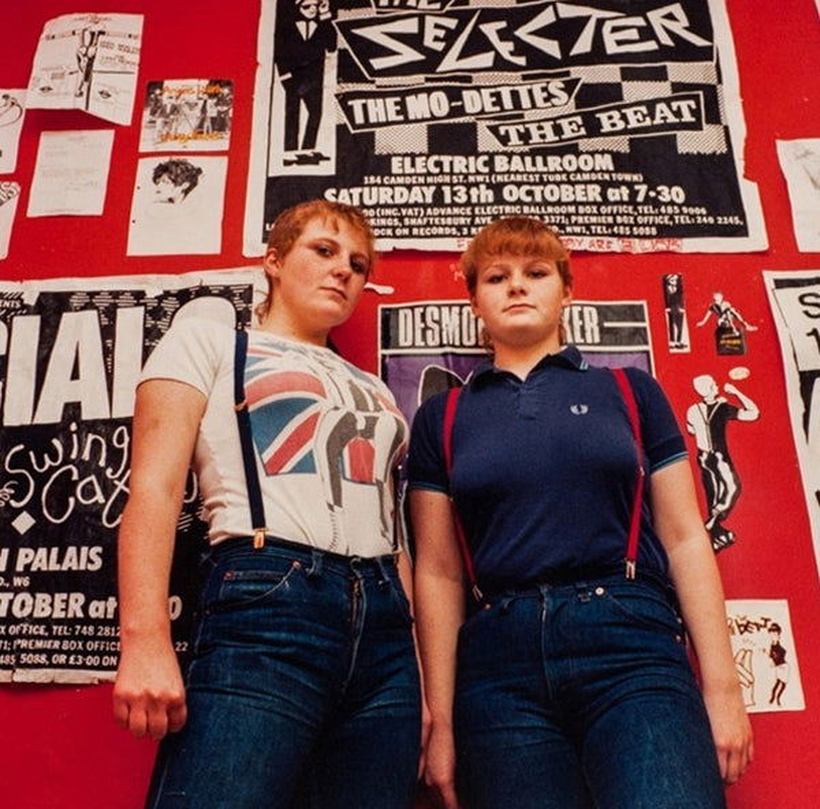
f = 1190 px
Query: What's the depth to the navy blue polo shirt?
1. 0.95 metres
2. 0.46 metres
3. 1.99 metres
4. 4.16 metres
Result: 3. 1.99 metres
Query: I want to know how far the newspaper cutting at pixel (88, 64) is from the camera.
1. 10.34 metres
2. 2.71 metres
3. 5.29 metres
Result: 2. 2.71 metres
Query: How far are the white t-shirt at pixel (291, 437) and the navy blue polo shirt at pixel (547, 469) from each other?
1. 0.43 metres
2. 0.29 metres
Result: 1. 0.43 metres
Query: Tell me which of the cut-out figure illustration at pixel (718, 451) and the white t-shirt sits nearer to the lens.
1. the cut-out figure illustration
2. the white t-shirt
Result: 2. the white t-shirt
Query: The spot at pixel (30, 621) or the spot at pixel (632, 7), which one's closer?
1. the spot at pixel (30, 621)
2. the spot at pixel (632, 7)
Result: 1. the spot at pixel (30, 621)
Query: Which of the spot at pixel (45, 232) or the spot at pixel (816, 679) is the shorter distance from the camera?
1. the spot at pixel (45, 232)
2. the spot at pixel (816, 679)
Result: 2. the spot at pixel (816, 679)
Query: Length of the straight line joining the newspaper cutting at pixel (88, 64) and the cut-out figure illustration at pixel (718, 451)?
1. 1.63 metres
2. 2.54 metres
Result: 1. 1.63 metres
